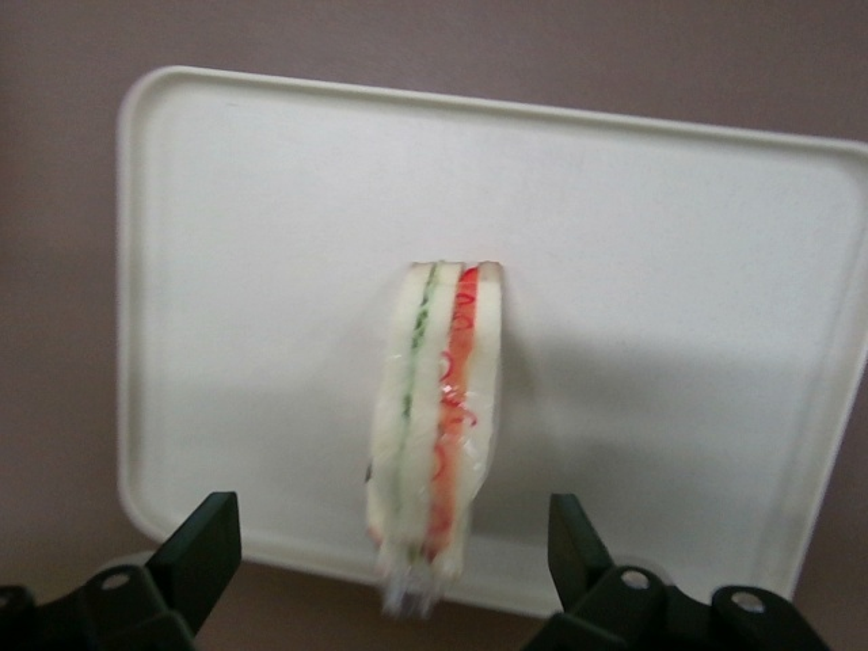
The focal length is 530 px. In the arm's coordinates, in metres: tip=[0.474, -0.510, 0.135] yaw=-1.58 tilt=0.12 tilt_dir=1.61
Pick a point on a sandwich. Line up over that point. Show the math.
Sandwich: at (436, 421)
Spot straight below the gripper: (421, 443)
Error right in the picture ≈ 0.006 m
Error up in the picture ≈ 0.009 m
Picture right, in the arm's axes = (cos(yaw), sin(yaw)) = (cos(-1.58), sin(-1.58)) = (-0.009, -1.000)
Picture up, in the arm's axes = (-sin(yaw), cos(yaw)) = (1.000, -0.009)
Move = error right * picture right + error up * picture up = 0.006 * (-0.009, -1.000) + 0.009 * (1.000, -0.009) = (0.009, -0.006) m
Goal = tip + move = (0.474, -0.510) + (0.009, -0.006) = (0.483, -0.516) m
Distance to move = sqrt(0.009^2 + (-0.006)^2) = 0.011 m
Lined up before moving (within 0.02 m)? 0.011 < 0.02, so yes
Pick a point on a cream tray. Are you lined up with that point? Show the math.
Cream tray: at (243, 271)
Spot straight below the gripper: (421, 443)
Error right in the picture ≈ -0.108 m
Error up in the picture ≈ 0.065 m
Picture right, in the arm's axes = (cos(yaw), sin(yaw)) = (cos(-1.58), sin(-1.58)) = (-0.009, -1.000)
Picture up, in the arm's axes = (-sin(yaw), cos(yaw)) = (1.000, -0.009)
Move = error right * picture right + error up * picture up = -0.108 * (-0.009, -1.000) + 0.065 * (1.000, -0.009) = (0.066, 0.107) m
Goal = tip + move = (0.474, -0.510) + (0.066, 0.107) = (0.540, -0.403) m
Distance to move = sqrt(0.066^2 + 0.107^2) = 0.126 m
Lined up (within 0.02 m)? 0.126 >= 0.02, so no
